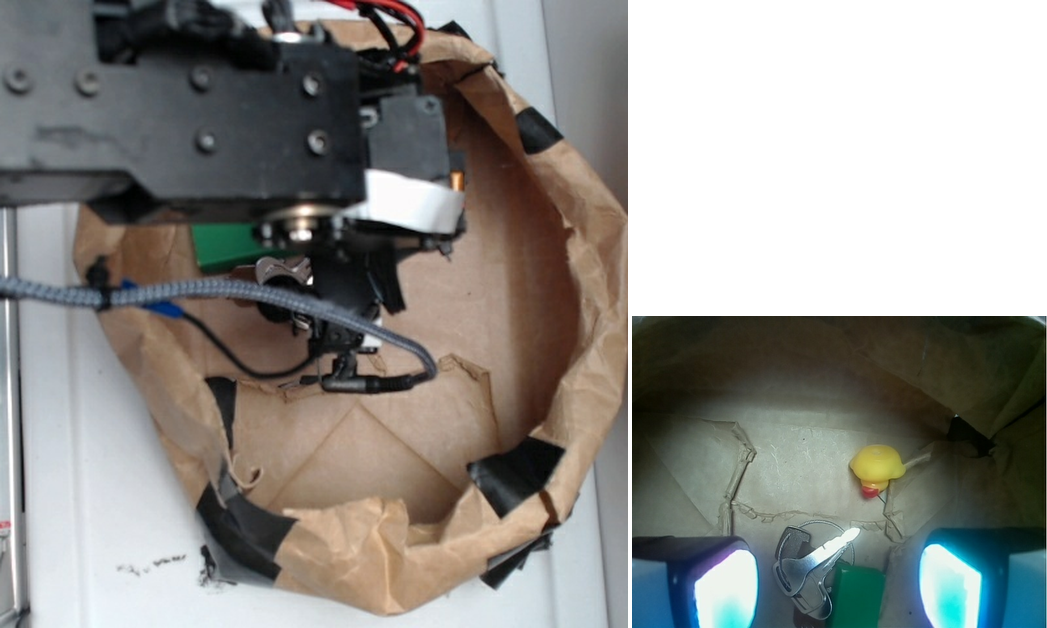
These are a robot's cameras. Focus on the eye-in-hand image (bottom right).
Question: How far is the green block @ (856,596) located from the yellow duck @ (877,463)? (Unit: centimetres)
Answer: 8 centimetres.

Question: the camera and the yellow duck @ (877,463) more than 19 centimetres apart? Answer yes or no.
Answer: No.

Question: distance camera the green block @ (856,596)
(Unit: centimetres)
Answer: 13 centimetres.

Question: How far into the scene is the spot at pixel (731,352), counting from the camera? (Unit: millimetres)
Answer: 119 millimetres.

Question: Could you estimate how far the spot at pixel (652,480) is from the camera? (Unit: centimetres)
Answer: 14 centimetres.

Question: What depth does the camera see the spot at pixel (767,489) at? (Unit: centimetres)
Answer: 14 centimetres.

